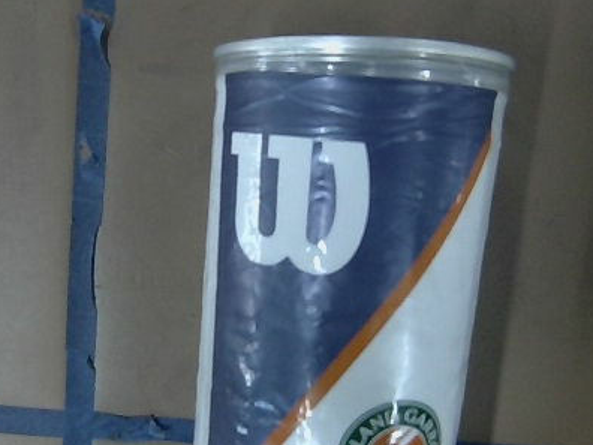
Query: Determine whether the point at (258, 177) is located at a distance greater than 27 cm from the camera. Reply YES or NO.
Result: NO
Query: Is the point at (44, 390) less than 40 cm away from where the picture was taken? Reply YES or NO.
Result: YES
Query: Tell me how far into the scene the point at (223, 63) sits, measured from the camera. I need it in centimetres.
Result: I'd estimate 21.1 cm.
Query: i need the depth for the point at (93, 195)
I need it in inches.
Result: I'd say 8.7 in.
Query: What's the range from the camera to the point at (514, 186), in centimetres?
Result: Depth: 23.4 cm.
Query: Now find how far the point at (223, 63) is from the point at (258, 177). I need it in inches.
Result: My estimate is 2.4 in.
